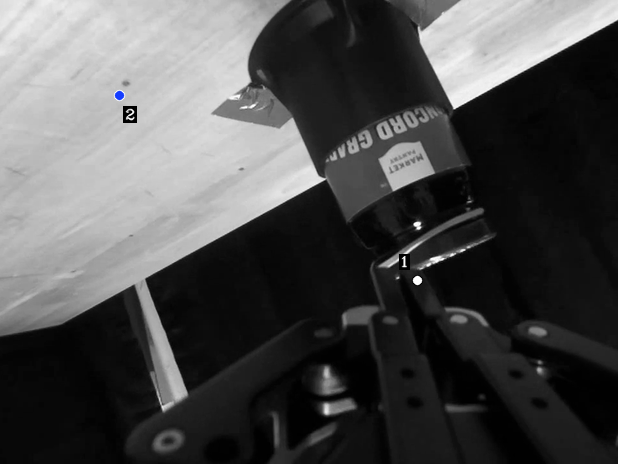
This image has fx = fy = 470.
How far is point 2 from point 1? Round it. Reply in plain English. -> The distance separating point 2 and point 1 is roughly 18cm.
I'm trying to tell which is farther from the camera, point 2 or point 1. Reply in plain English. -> In terms of distance to the camera, between point 2 and point 1 the larger belongs to point 2.
